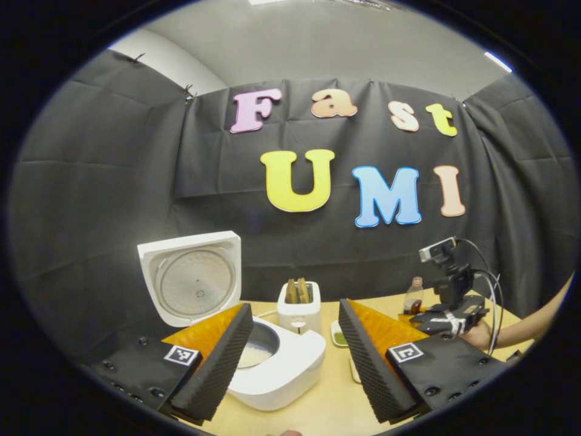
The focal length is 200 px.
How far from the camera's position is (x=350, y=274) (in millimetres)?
880

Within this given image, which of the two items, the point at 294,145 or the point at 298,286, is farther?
the point at 294,145

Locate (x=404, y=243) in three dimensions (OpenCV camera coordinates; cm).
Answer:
(56.6, 14.3, 83.3)

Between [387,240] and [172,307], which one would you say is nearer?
[172,307]

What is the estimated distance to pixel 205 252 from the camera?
0.413 m

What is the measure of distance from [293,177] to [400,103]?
2.727 feet

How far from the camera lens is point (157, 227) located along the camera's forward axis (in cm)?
80.1

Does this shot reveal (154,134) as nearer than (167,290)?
No

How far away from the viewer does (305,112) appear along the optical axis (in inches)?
35.82

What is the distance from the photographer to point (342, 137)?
88.4cm

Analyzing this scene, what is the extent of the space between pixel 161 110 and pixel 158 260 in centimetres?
104.5

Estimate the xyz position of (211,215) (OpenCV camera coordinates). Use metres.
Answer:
(-0.407, -0.013, 0.938)

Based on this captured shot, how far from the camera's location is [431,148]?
2.600ft

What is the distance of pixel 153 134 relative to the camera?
0.752m

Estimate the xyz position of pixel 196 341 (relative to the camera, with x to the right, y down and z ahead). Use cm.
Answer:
(-5.3, 7.9, 7.8)

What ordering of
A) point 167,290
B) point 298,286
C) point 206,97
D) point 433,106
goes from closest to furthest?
1. point 167,290
2. point 298,286
3. point 433,106
4. point 206,97

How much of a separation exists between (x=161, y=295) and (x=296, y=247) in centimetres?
66.5

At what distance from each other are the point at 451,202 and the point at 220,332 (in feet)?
3.780

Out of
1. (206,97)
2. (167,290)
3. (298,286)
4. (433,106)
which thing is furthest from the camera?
(206,97)

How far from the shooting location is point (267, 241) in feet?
3.029

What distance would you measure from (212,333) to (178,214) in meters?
1.039

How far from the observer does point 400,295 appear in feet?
2.519

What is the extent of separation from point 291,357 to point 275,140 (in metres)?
1.005
